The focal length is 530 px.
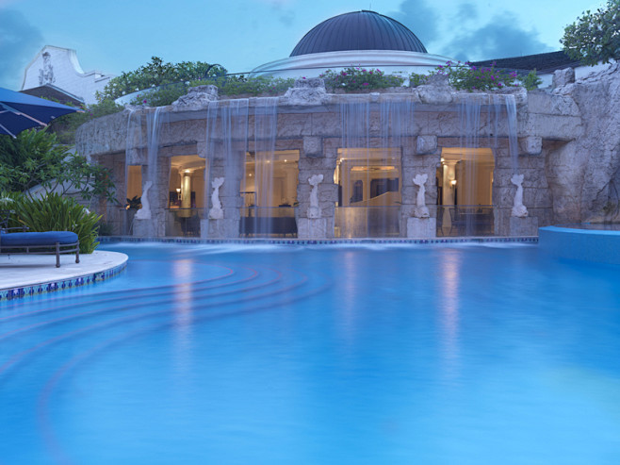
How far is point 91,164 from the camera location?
738 inches

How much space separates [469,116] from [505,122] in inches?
43.8

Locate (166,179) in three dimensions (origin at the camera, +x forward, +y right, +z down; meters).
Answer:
(17.94, -4.87, -1.79)

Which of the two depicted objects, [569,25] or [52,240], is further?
[569,25]

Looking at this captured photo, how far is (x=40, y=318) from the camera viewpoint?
513 centimetres

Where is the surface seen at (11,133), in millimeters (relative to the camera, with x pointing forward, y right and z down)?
(9328, -5252, -1742)

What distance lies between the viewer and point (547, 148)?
682 inches

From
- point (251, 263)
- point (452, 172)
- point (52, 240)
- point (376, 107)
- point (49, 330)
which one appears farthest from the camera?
point (452, 172)

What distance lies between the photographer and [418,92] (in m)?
14.3

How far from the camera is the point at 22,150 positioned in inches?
691

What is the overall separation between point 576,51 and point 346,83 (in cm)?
794

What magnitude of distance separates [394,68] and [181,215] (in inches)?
374

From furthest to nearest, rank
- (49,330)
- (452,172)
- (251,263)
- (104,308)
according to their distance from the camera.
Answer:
(452,172), (251,263), (104,308), (49,330)

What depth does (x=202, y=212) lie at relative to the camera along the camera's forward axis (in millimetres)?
17328

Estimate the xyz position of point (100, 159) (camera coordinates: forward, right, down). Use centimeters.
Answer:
(1923, -761, -263)

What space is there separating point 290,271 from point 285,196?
18669mm

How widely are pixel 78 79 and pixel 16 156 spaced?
20.2m

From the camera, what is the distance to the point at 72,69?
3631cm

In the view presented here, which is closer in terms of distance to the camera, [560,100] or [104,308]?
[104,308]

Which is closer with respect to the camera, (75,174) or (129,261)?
(129,261)

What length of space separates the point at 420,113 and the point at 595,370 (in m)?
12.6

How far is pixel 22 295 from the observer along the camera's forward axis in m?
6.11

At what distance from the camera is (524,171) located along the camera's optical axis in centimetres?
1645
